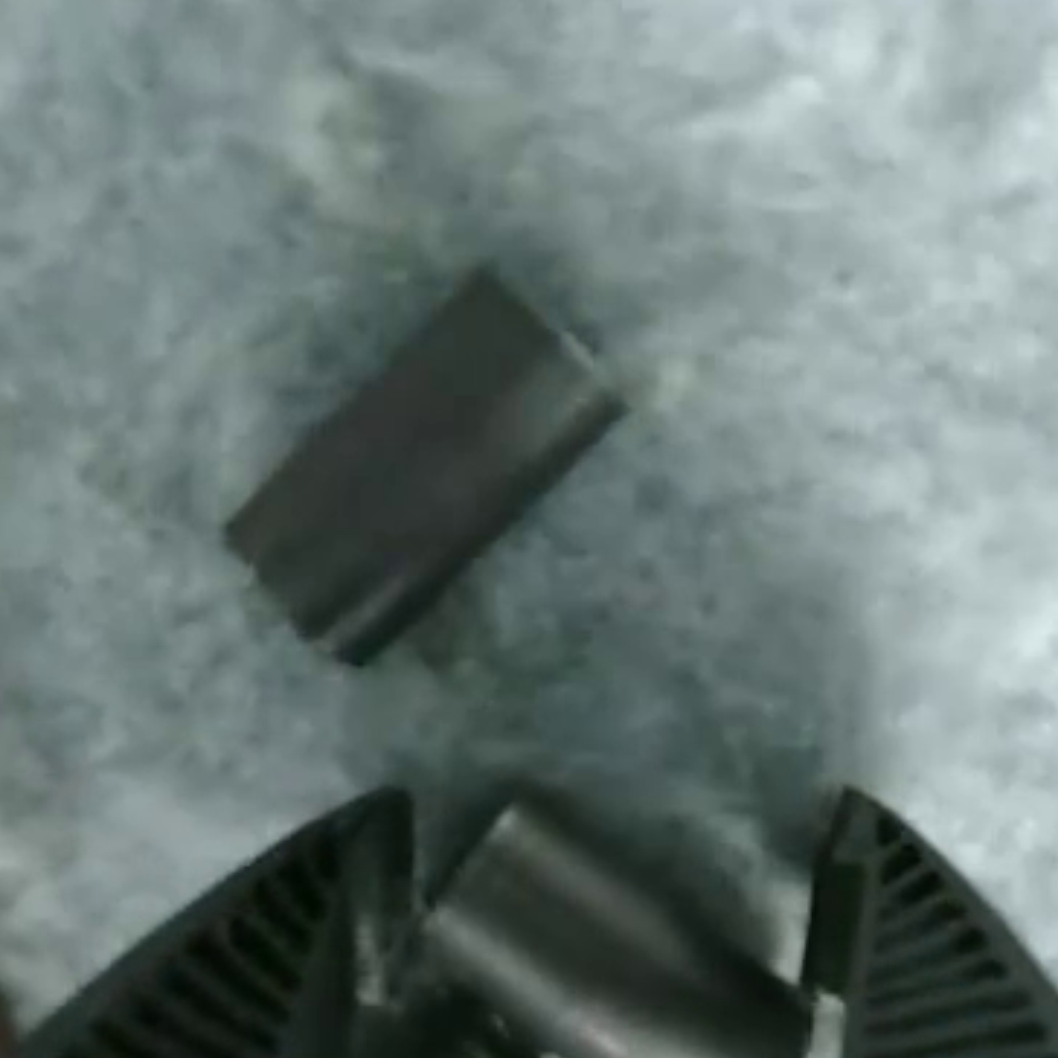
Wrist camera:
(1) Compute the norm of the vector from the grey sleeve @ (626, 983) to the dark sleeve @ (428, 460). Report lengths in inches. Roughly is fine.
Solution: 2 in.
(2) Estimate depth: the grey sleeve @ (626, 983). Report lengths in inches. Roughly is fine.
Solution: 4 in.
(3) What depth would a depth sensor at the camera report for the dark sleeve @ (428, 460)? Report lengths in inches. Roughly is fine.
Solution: 4 in.
